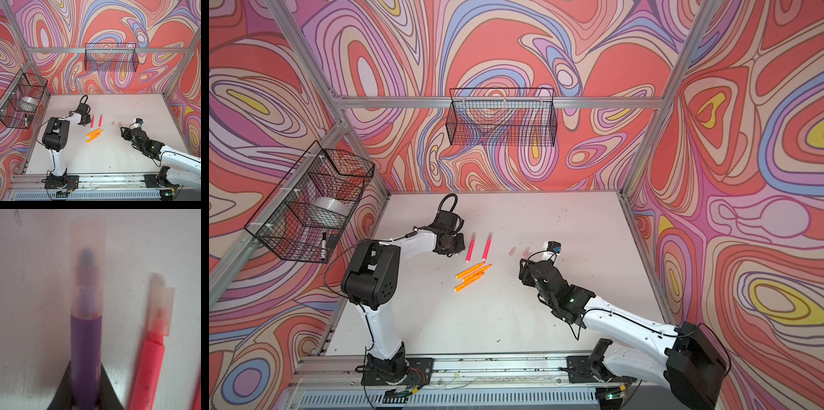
delta to the pink pen at pixel (152, 361) (gripper frame) - 54 millimetres to the right / 3 millimetres up / 3 millimetres forward
